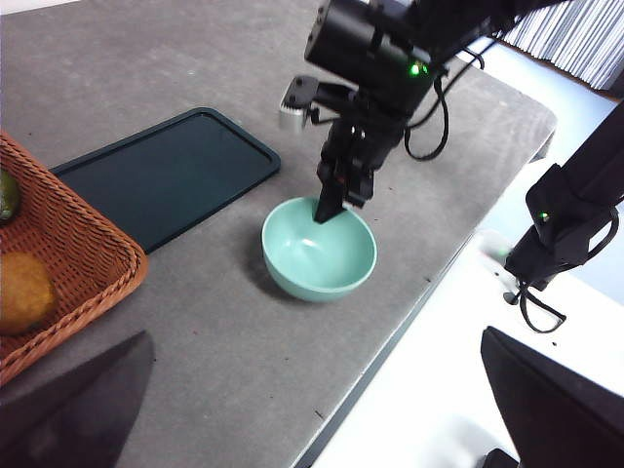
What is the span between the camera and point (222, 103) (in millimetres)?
685

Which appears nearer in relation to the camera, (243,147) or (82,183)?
(82,183)

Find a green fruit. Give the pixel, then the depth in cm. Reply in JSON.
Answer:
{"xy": [5, 195], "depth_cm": 42.2}

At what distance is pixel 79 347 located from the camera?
395 mm

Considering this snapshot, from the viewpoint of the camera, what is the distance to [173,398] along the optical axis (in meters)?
0.39

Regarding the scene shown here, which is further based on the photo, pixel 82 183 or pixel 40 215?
pixel 82 183

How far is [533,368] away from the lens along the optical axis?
0.10m

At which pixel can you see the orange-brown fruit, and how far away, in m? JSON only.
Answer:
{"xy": [21, 291], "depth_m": 0.362}

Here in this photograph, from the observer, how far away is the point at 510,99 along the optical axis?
918 mm

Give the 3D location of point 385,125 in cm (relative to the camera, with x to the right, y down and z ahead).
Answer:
(6.2, -10.3, 41.8)

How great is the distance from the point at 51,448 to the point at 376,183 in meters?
0.58

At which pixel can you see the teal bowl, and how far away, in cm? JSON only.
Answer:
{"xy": [319, 247], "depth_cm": 50.1}

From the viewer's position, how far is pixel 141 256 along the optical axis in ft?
1.30

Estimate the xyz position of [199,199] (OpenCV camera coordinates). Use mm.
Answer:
(-146, -43, 539)

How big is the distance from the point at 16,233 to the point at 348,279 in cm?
33.8

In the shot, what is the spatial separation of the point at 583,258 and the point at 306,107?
354 millimetres

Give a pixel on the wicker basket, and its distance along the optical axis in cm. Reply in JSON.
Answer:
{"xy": [68, 249], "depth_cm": 43.6}

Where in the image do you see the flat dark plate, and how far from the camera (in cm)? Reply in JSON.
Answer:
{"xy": [167, 171], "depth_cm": 55.8}

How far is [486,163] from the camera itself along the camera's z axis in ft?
2.43

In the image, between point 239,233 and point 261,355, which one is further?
point 239,233

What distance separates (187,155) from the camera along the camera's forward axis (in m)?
0.59

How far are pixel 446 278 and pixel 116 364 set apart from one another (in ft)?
1.62
